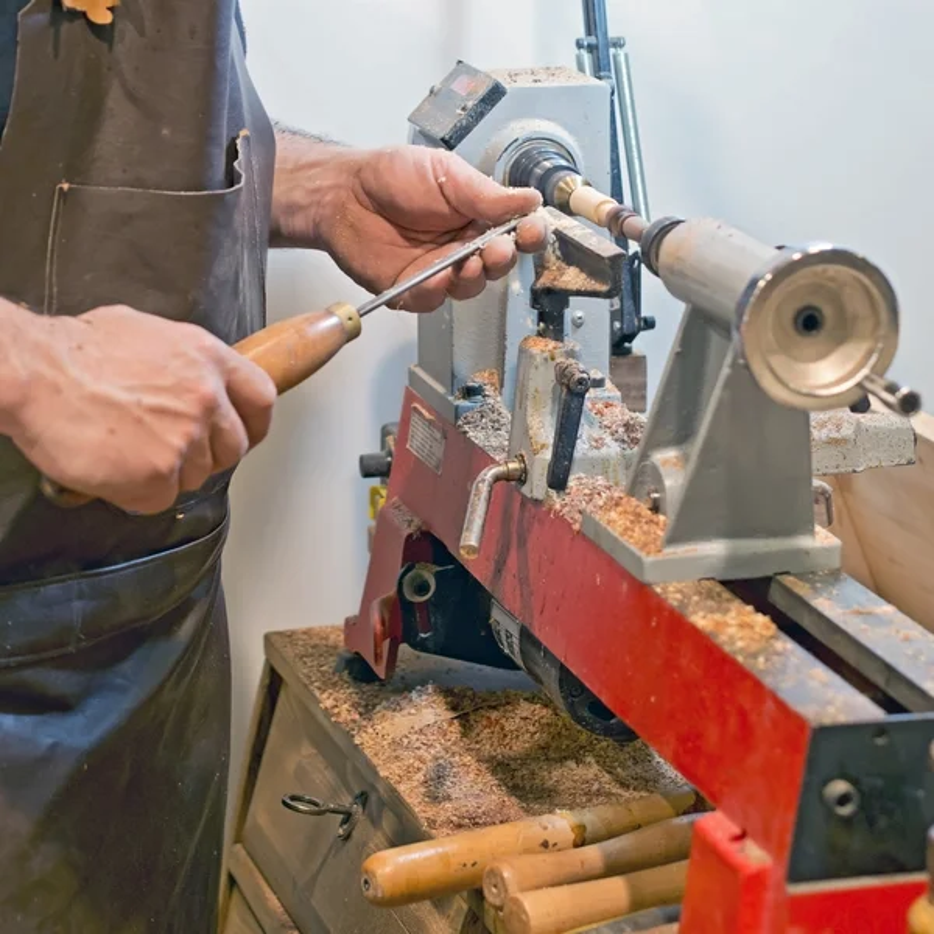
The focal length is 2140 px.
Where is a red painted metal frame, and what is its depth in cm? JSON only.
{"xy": [617, 670], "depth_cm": 140.8}
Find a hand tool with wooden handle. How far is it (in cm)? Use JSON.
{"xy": [310, 340], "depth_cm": 138.6}
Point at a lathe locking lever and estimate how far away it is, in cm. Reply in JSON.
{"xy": [567, 419], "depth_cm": 147.7}
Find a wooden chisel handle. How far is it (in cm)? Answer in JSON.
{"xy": [502, 841], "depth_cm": 150.7}
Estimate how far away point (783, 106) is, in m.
2.212
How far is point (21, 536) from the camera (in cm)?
149.2
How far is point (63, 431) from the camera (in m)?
1.295
